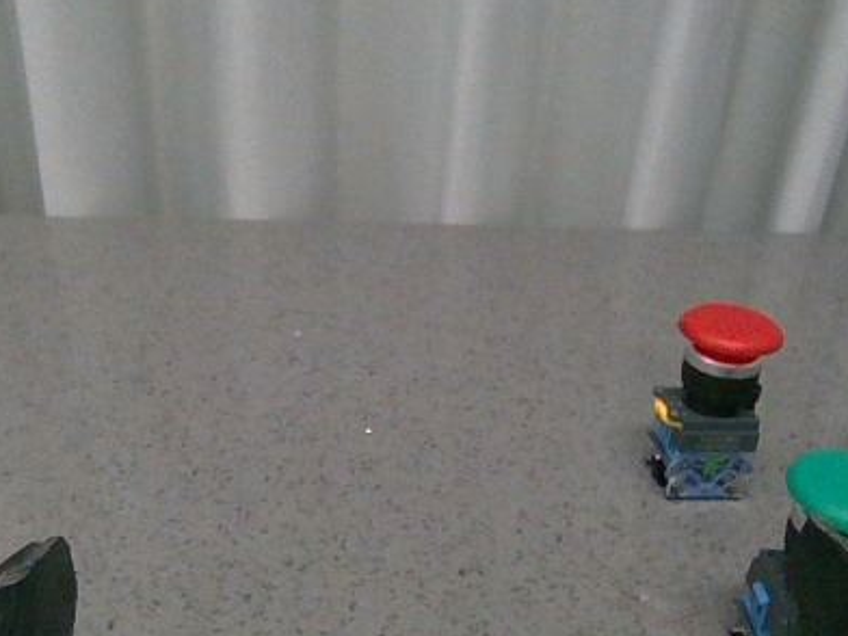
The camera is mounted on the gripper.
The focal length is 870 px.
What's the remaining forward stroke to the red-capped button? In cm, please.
Around 21 cm forward.
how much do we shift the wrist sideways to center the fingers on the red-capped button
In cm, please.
14 cm right, approximately.
